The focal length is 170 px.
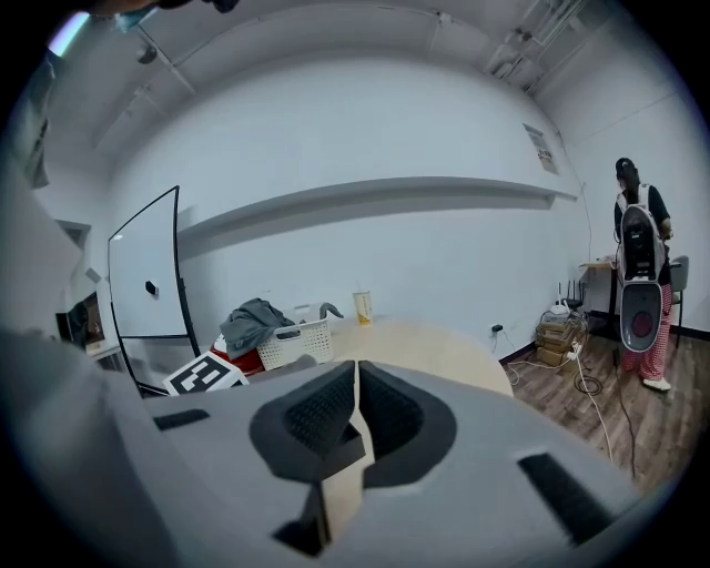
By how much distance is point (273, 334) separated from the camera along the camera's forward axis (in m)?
0.440

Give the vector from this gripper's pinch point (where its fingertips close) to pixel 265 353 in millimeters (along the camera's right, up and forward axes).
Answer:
(-264, -161, 335)

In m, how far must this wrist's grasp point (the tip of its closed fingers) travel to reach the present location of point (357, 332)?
0.615

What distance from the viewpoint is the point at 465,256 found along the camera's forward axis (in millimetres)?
1029

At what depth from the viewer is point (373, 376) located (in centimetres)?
8.8

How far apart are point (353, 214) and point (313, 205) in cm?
25.3

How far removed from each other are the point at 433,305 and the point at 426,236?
0.451 m

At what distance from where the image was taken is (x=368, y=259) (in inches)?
39.44

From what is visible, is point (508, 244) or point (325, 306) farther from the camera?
point (508, 244)

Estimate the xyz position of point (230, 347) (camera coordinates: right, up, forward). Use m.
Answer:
(-0.379, -0.199, 0.413)

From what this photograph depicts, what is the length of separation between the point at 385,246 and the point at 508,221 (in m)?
1.071

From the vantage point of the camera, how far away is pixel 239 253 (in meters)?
0.953

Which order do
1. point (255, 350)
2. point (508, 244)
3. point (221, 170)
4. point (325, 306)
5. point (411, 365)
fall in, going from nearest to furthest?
point (411, 365) → point (255, 350) → point (325, 306) → point (221, 170) → point (508, 244)

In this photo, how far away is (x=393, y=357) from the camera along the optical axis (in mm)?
452

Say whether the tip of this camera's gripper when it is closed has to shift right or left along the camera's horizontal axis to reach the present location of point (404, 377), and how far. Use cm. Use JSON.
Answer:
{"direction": "right", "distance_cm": 3.3}

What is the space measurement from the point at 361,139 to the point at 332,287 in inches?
35.71

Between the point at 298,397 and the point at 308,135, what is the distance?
1.192 meters

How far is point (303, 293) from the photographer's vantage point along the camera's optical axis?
99.7cm

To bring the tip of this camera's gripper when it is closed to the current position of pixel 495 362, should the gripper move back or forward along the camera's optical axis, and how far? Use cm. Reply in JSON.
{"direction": "forward", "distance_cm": 19.9}

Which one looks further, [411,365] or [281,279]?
[281,279]

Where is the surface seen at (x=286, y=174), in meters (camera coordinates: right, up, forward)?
(-0.388, 0.594, 0.799)

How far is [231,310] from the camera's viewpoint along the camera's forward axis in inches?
38.32

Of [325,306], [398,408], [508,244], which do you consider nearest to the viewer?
[398,408]

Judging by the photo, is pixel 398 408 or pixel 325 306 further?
pixel 325 306

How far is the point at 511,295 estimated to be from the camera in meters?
1.071

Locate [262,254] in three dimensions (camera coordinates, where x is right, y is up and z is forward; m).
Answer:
(-0.592, 0.170, 0.965)

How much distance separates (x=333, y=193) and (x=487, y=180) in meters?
1.036
